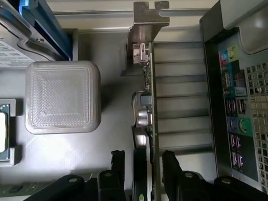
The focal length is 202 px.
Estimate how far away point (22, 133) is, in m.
0.20
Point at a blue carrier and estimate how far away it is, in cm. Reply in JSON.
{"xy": [41, 12], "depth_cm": 11.2}
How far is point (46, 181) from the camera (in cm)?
20.1
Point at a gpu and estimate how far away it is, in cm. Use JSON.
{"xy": [149, 105], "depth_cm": 14.3}
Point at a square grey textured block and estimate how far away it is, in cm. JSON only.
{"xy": [63, 97], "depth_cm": 7.6}
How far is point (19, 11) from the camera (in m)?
0.09
